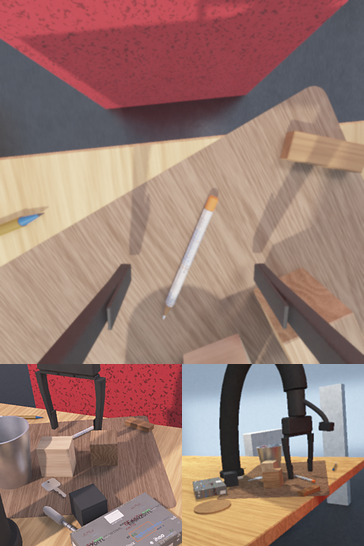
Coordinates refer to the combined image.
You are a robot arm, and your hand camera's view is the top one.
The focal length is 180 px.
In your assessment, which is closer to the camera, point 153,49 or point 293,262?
point 293,262

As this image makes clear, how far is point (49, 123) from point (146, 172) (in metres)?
1.212

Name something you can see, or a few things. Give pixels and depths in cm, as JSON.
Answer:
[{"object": "block", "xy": [321, 306], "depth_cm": 11.9}, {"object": "pencil", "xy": [190, 253], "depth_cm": 14.3}]

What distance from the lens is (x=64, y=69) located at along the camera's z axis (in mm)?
582

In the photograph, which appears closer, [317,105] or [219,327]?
[317,105]

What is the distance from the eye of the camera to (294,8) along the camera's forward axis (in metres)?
0.422

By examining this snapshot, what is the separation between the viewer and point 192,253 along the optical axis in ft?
0.468

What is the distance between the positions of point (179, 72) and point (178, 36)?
0.209 metres

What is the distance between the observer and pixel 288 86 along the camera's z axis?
3.399ft

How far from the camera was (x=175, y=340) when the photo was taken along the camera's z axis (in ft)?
0.530

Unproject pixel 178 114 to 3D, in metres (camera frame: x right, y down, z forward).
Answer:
(-0.025, -0.395, 1.045)

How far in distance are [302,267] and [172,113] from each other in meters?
1.021

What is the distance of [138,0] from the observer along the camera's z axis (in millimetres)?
358

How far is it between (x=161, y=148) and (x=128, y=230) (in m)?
0.071

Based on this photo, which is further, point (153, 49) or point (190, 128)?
point (190, 128)

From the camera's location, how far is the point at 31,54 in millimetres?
488

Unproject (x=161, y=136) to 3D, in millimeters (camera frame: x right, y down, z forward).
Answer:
(-126, -269, 1060)

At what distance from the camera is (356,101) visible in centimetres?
105.5
